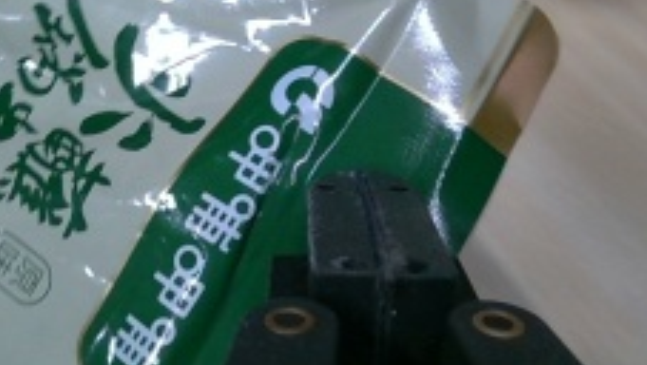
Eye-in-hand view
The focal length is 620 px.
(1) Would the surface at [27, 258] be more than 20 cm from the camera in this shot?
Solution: No.
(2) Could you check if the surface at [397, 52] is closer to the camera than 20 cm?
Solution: Yes.
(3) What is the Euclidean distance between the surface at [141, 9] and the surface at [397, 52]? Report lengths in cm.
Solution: 5.3 cm.
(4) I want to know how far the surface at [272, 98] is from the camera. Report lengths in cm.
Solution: 10.4 cm.
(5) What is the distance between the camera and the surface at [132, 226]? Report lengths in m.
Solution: 0.099 m.
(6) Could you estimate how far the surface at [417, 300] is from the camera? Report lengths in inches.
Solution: 2.9 in.
